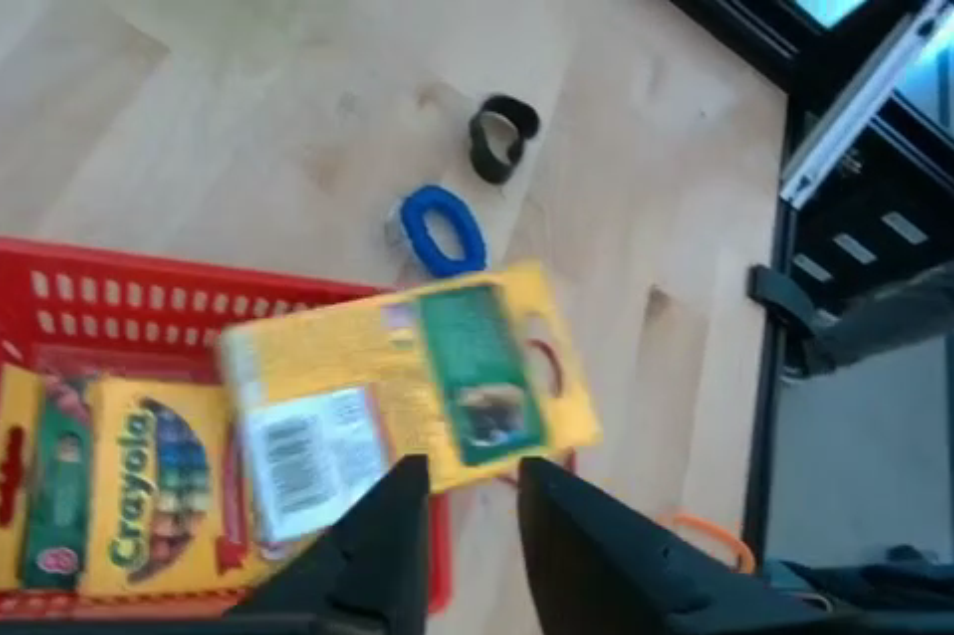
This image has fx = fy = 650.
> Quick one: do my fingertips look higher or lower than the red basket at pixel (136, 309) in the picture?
Lower.
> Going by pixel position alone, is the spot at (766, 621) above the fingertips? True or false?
False.
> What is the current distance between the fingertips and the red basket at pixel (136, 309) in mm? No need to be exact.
155 mm.
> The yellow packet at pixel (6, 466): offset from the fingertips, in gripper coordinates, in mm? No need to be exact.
140 mm left, 44 mm down and 82 mm forward.
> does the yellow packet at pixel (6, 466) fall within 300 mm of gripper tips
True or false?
True.
